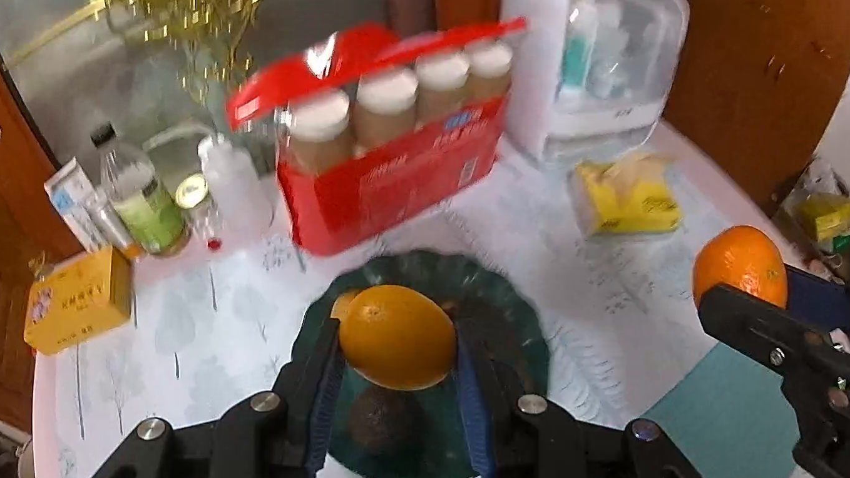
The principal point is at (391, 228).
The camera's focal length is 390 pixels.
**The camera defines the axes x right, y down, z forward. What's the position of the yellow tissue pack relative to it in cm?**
(27.8, -4.2, 39.4)

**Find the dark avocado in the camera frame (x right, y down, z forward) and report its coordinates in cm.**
(-0.9, 14.1, 27.1)

